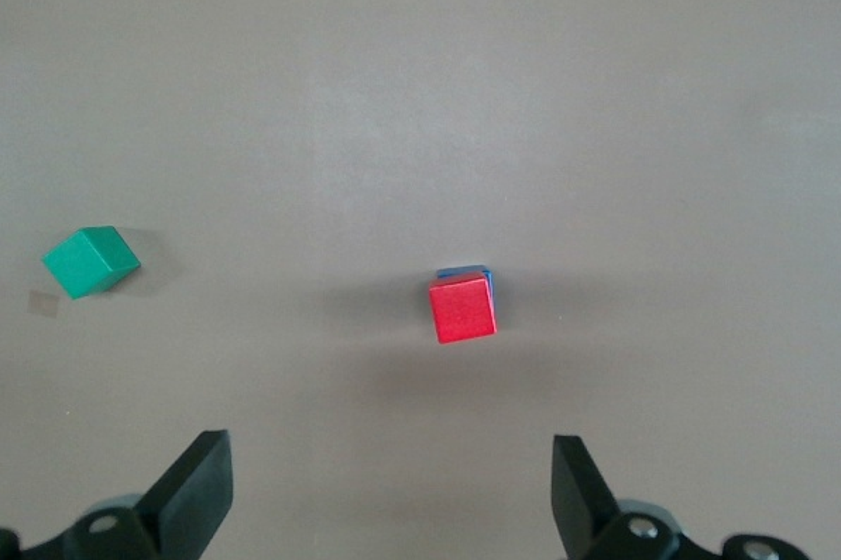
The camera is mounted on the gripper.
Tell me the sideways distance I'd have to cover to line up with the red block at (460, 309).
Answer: My estimate is 3.7 centimetres right.
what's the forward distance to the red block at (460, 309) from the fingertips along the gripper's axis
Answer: 28.6 centimetres in the pointing direction.
